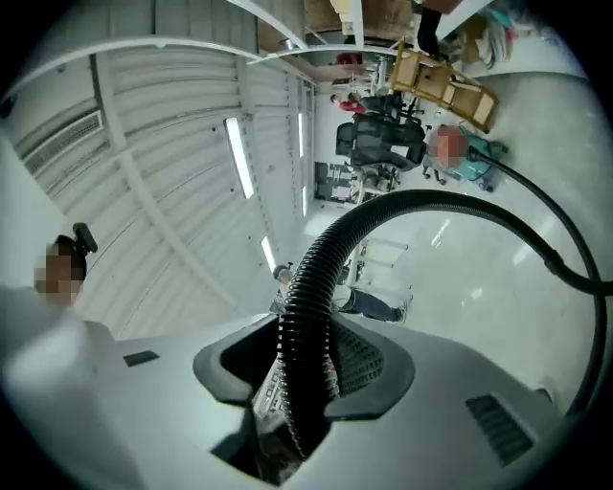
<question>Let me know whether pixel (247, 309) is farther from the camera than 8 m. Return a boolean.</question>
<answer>false</answer>
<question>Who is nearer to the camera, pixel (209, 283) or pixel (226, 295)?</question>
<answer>pixel (209, 283)</answer>
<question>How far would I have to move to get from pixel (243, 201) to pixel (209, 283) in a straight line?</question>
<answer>about 1.71 m</answer>
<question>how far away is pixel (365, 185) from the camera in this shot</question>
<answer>about 2.82 m</answer>
